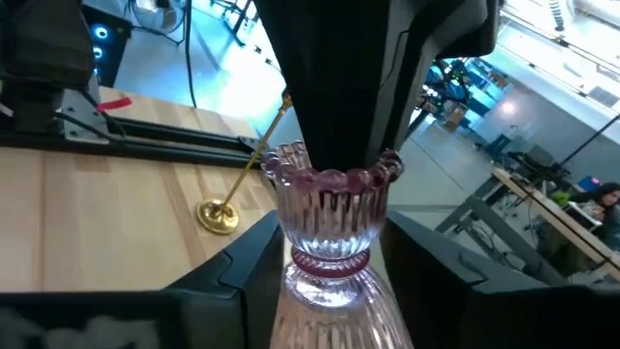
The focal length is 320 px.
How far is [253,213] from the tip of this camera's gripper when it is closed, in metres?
0.42

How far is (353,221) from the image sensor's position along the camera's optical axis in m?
0.09

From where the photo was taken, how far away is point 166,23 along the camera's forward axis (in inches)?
111.62

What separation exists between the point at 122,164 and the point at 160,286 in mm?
198

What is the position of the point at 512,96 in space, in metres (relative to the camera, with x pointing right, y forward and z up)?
(3.041, 4.608, 1.107)

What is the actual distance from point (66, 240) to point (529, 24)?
5802 millimetres

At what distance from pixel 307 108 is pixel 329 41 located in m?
0.02

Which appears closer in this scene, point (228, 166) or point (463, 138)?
point (228, 166)

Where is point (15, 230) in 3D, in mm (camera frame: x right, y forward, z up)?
(-289, 306, -59)

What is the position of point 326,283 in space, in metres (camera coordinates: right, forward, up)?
(0.006, 0.096, -0.035)

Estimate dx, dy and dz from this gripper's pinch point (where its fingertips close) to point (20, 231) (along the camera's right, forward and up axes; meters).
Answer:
(-0.296, 0.199, -0.041)

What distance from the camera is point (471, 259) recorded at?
6.9 centimetres

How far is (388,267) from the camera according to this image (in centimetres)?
9.6

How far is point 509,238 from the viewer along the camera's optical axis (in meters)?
2.47

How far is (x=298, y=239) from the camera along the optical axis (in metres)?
0.09

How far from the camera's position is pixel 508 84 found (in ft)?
15.21

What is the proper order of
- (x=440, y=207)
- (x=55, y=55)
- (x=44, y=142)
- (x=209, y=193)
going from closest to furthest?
1. (x=55, y=55)
2. (x=44, y=142)
3. (x=209, y=193)
4. (x=440, y=207)

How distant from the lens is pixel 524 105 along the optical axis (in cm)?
451.0

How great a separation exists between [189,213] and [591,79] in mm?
5600

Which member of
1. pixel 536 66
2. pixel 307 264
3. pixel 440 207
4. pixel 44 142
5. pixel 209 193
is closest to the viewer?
pixel 307 264

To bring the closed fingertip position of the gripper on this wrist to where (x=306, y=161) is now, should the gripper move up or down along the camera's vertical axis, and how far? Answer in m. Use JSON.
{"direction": "up", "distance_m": 0.021}

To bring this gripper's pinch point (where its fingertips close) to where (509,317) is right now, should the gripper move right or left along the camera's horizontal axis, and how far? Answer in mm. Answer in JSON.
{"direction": "right", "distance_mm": 21}

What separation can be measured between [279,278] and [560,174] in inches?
135.11

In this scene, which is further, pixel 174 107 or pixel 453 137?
pixel 453 137

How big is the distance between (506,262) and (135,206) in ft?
9.89

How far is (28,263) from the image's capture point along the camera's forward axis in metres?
0.29

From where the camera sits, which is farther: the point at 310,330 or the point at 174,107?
the point at 174,107
